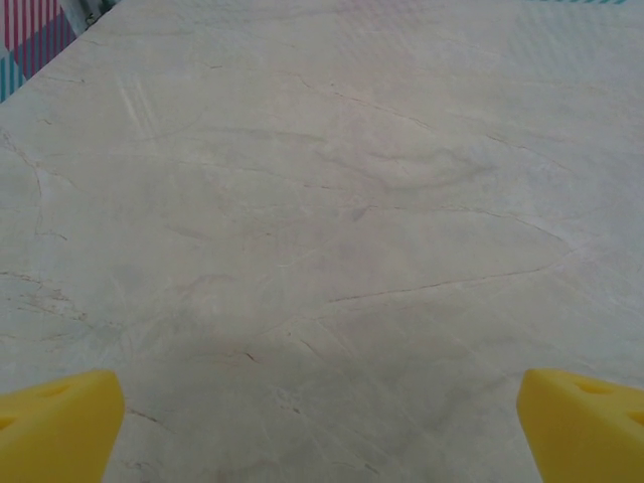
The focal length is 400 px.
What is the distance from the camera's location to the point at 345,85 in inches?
10.84

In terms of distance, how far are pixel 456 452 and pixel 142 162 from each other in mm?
214

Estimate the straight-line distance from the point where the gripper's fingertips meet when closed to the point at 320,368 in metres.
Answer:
0.063

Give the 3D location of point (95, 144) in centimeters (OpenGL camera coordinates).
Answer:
(-13.6, 6.1, -24.1)

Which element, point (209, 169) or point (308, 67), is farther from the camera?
point (308, 67)

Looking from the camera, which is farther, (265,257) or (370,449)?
(265,257)

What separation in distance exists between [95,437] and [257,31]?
0.327m

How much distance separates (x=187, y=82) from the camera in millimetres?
282

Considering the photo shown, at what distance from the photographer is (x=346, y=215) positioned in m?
0.202

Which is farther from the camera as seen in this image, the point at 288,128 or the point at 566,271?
the point at 288,128

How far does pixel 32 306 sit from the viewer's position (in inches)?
6.81

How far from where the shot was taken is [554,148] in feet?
0.757

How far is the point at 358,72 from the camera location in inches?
11.23

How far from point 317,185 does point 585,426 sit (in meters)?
0.165

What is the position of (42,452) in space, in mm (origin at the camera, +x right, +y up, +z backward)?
(-48, -37, -69)

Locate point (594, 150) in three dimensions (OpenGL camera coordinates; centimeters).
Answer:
(16.3, 5.4, -22.9)

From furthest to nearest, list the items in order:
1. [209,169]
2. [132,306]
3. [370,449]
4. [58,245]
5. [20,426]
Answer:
[209,169] → [58,245] → [132,306] → [370,449] → [20,426]

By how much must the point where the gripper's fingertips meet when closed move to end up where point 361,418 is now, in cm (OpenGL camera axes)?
(1.6, -2.8, -5.0)

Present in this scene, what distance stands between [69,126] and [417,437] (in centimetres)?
26.8

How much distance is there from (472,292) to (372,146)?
0.348ft

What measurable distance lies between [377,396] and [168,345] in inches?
3.38

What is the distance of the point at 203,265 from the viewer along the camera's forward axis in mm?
185

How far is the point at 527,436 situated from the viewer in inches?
3.60

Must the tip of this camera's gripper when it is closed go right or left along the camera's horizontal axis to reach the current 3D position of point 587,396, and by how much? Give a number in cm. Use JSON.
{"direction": "right", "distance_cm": 5.1}

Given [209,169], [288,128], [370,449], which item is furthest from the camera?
[288,128]

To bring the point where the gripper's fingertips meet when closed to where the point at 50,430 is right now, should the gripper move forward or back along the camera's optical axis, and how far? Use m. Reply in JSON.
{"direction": "back", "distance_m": 0.022}

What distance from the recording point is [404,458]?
0.134 meters
